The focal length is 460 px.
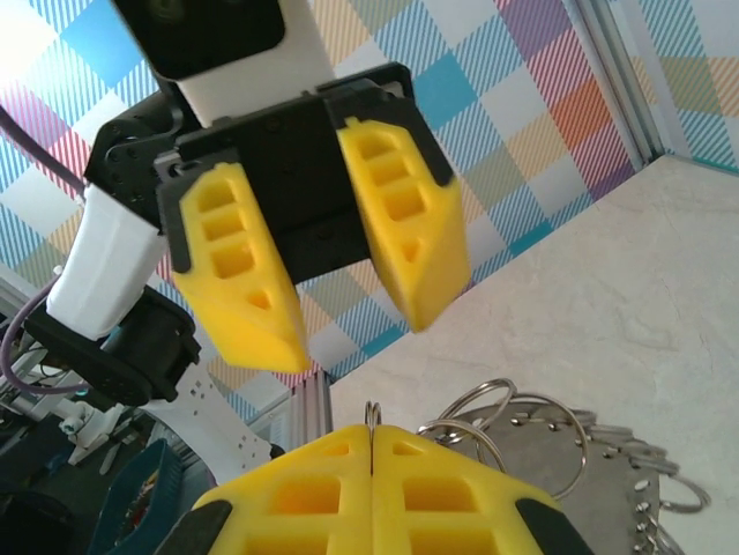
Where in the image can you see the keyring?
[579,463]

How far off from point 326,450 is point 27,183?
0.83m

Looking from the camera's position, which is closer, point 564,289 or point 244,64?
point 244,64

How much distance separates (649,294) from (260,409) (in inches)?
29.10

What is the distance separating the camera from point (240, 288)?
11.2cm

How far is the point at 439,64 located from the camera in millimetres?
698

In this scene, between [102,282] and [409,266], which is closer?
[409,266]

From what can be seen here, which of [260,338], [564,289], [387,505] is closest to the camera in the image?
[387,505]

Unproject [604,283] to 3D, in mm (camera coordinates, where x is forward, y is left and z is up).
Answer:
(626, -334, -7)

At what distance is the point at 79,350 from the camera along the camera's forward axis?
0.39 m

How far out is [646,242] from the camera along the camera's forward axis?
63.3cm

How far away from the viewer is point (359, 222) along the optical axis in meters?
0.18

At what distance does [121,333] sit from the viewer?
0.42m

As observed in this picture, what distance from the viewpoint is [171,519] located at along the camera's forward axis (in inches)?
33.48

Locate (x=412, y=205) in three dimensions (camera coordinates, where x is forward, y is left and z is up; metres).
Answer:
(0.123, -0.013, 0.020)

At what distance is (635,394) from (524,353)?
0.16m

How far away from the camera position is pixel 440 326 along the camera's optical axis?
786 millimetres

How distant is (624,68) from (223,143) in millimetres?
778
